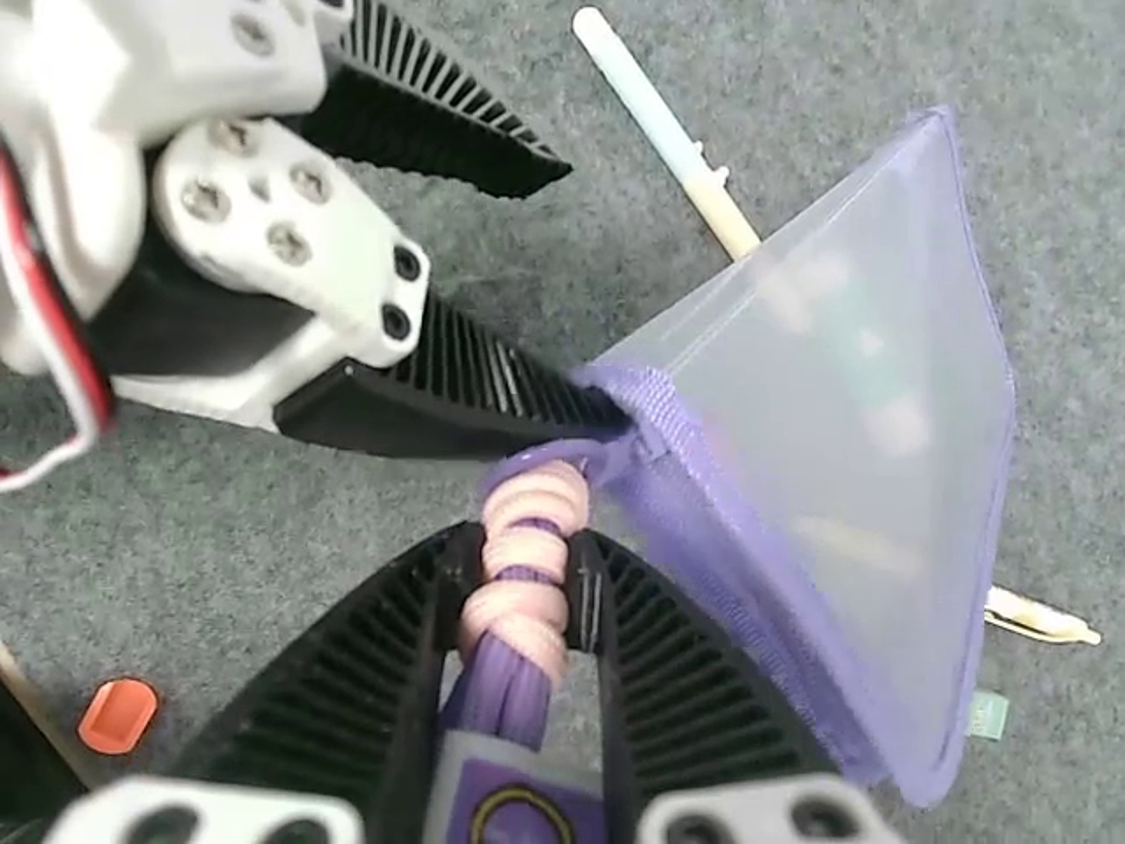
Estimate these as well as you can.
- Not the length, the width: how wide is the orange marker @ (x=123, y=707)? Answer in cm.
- Probably around 1.9 cm.
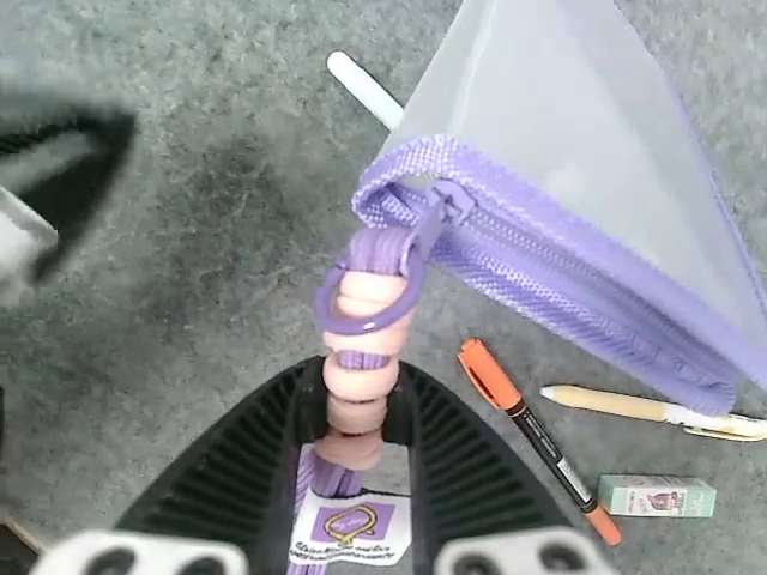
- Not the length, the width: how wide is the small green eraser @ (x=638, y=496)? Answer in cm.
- Probably around 2.1 cm.
